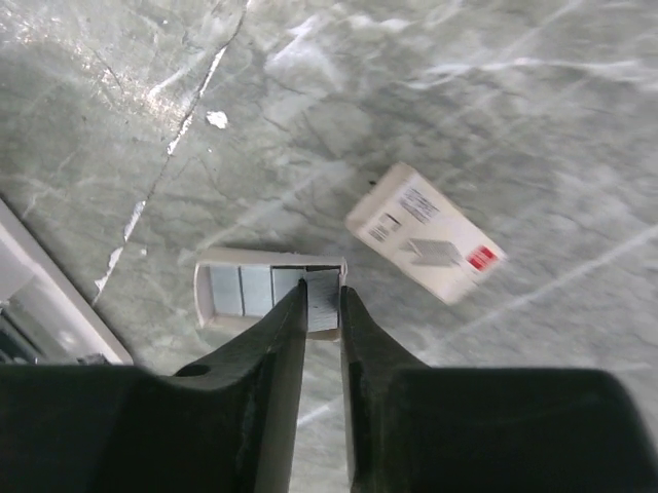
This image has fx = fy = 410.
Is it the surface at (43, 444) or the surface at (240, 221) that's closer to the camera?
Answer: The surface at (43, 444)
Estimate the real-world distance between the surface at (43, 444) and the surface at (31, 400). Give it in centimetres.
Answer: 0.4 centimetres
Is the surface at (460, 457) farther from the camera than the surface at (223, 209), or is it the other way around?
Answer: The surface at (223, 209)
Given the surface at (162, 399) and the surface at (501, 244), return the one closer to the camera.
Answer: The surface at (162, 399)
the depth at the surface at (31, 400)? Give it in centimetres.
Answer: 3.3 centimetres
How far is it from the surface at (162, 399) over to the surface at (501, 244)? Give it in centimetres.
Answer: 16.0 centimetres
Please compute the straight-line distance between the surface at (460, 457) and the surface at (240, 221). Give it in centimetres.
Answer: 13.6 centimetres
